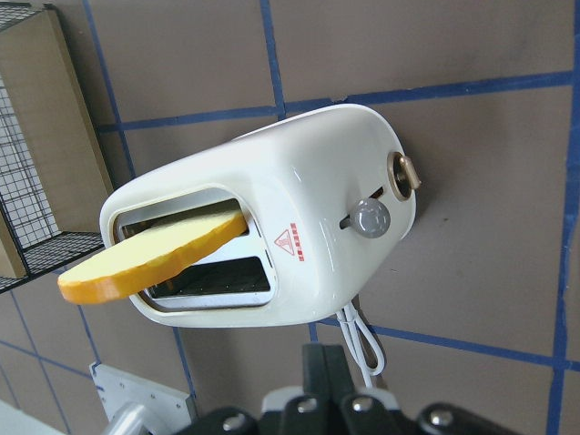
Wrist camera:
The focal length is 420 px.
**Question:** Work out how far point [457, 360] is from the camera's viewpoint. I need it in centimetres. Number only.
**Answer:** 41.4

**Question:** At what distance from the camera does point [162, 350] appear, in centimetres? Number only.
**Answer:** 67.7

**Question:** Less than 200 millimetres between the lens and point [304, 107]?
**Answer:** no

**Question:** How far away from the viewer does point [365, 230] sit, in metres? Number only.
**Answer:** 0.244

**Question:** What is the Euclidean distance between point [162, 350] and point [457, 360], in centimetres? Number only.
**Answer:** 45.9

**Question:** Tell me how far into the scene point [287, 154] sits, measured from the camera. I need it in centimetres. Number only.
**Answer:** 25.0

